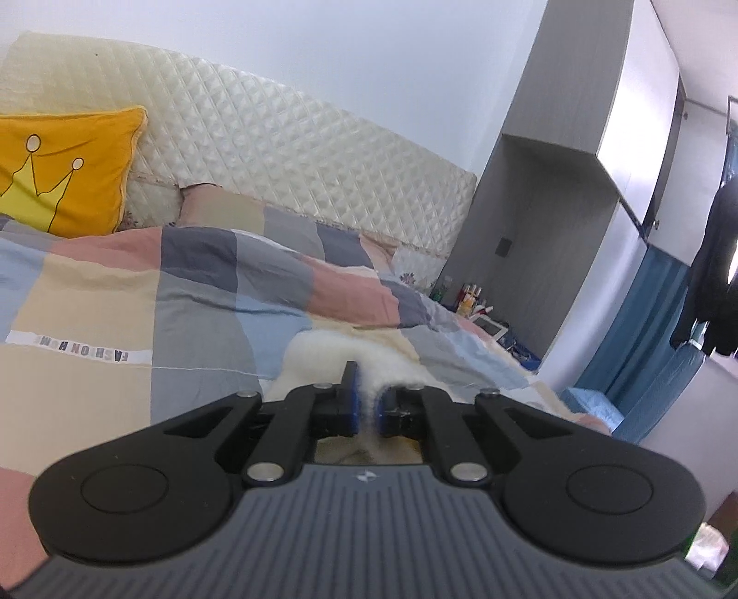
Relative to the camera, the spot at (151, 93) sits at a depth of 0.65 meters.
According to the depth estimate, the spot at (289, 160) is 0.90 meters from the camera.
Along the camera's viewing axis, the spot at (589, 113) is 0.99 meters out.
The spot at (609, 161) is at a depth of 1.03 meters.
